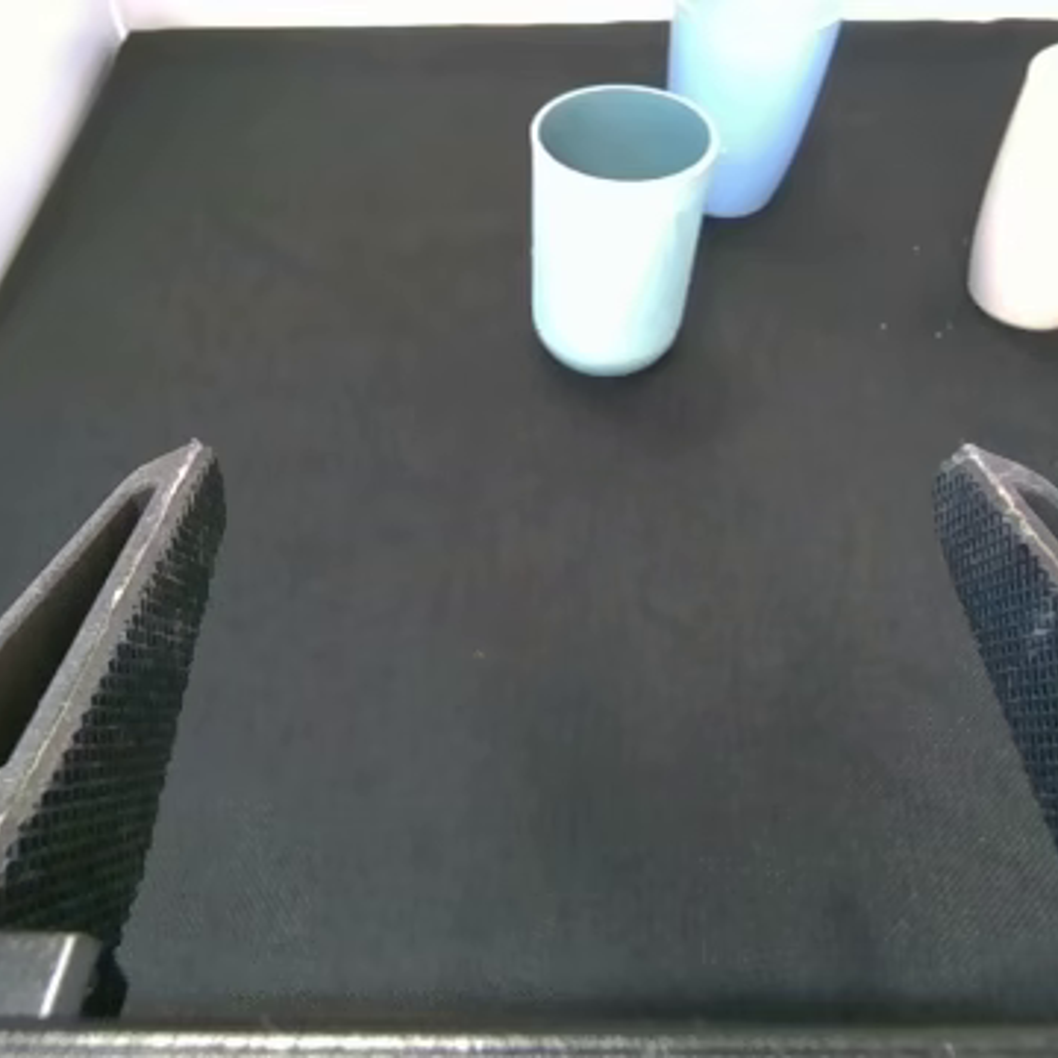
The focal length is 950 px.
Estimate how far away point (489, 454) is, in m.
0.393
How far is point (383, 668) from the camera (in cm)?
32.9
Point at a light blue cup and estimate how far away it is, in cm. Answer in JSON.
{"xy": [621, 142], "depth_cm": 39.0}
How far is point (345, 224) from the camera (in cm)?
50.3
